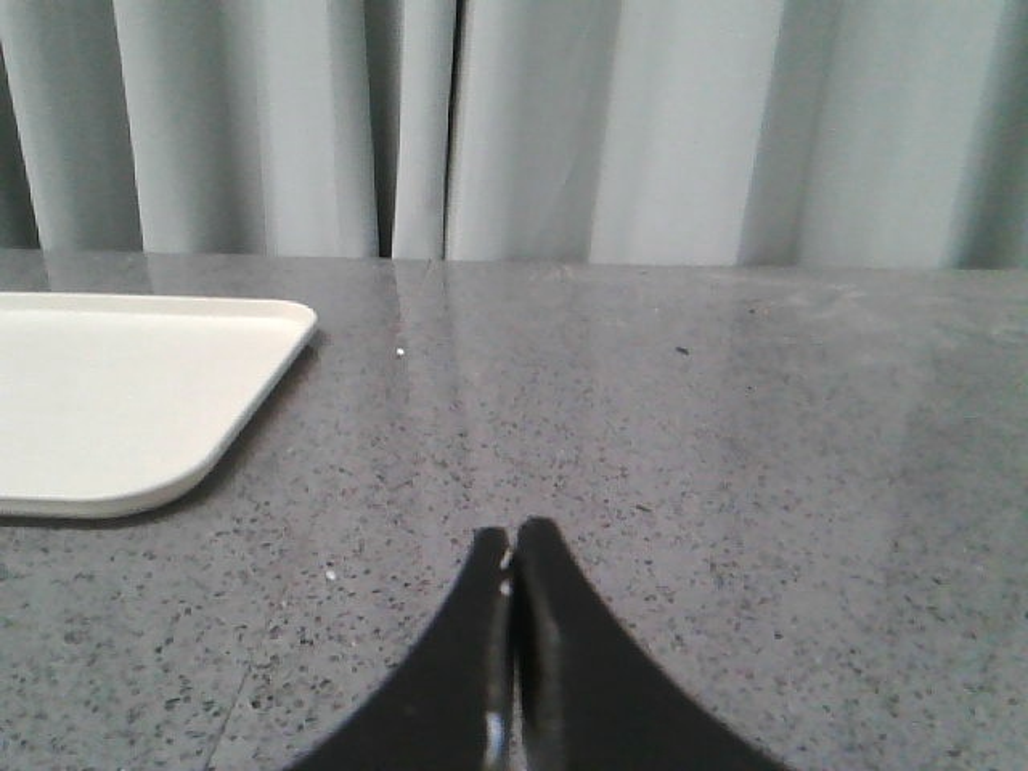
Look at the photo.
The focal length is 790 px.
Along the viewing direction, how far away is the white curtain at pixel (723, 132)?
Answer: approximately 592 mm
